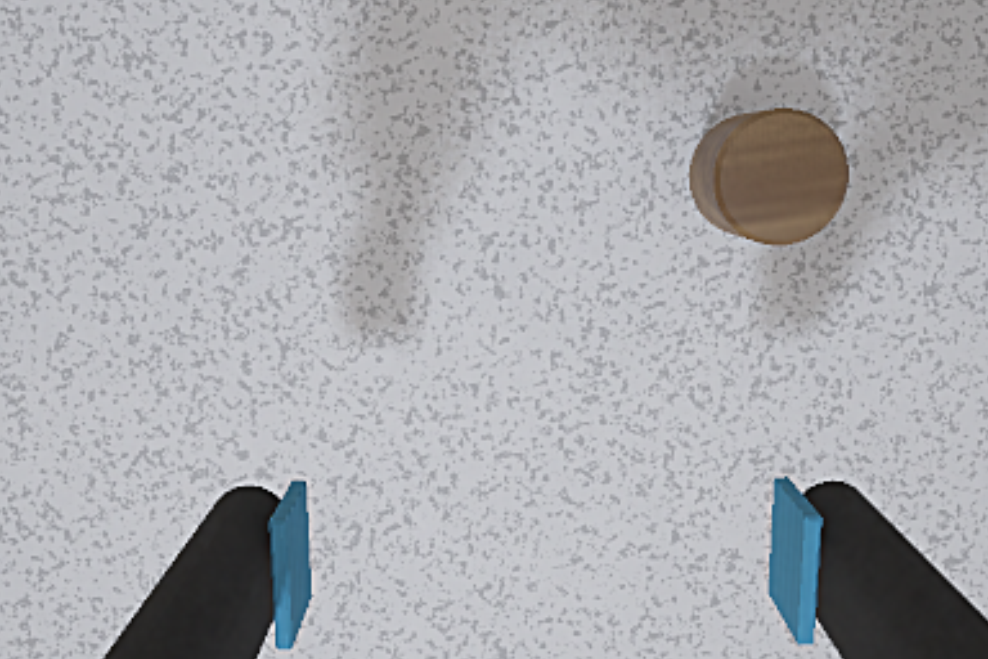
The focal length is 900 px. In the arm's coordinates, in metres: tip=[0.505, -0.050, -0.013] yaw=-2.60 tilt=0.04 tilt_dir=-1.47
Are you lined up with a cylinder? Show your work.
Cylinder: at (770, 176)
Spot straight below the gripper: (521, 424)
Error right in the picture ≈ 0.044 m
Error up in the picture ≈ 0.053 m
Picture right, in the arm's axes = (cos(yaw), sin(yaw)) = (cos(-2.60), sin(-2.60)) = (-0.857, -0.516)
Picture up, in the arm's axes = (-sin(yaw), cos(yaw)) = (0.516, -0.857)
Move = error right × picture right + error up × picture up = 0.044 × (-0.857, -0.516) + 0.053 × (0.516, -0.857) = (-0.010, -0.068) m
Target = tip + move = (0.505, -0.050) + (-0.010, -0.068) = (0.495, -0.118) m
Length of the move = √((-0.010)² + (-0.068)²) = 0.069 m
Lined up (within 0.02 m)? 0.069 ≥ 0.02, so no
